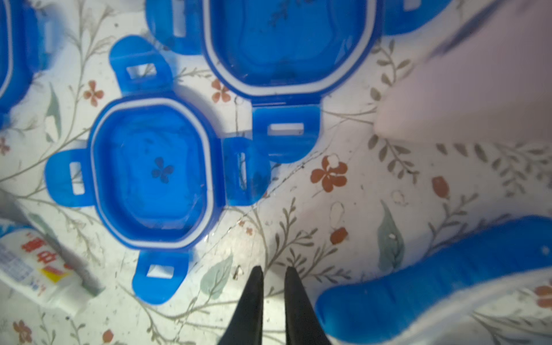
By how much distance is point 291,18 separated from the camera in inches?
3.57

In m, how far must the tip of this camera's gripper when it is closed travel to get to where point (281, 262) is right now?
0.01

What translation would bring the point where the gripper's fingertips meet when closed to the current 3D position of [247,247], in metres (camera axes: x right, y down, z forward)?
(-0.015, -0.010, 0.011)

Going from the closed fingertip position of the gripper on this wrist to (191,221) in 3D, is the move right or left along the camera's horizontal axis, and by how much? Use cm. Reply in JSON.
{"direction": "left", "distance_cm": 4.8}

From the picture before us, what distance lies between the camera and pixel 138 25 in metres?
0.11

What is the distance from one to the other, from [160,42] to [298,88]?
78mm

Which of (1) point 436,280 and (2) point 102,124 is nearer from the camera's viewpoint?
(1) point 436,280

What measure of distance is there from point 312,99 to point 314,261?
7.6 centimetres

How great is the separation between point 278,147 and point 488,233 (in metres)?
0.09

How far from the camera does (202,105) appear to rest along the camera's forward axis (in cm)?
10.3

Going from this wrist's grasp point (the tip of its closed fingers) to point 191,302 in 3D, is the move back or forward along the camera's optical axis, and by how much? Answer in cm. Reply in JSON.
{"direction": "forward", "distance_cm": 2.2}

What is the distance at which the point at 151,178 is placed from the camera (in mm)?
113

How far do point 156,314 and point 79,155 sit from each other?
105 mm

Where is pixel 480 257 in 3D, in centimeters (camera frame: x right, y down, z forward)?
(8.2, 3.3, 7.6)

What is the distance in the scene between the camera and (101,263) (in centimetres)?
12.8

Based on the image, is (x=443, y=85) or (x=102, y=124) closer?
(x=443, y=85)

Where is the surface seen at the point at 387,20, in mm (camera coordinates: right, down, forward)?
(49, -60, 84)

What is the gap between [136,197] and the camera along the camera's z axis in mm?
116

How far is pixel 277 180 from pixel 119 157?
9.7 centimetres

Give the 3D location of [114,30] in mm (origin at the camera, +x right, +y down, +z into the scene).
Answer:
(-92, -74, 111)

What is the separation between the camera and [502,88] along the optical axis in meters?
0.08

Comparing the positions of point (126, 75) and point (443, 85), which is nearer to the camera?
point (443, 85)

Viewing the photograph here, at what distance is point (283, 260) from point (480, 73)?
0.388 feet

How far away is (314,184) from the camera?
0.10 metres

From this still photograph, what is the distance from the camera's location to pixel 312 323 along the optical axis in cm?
6.2
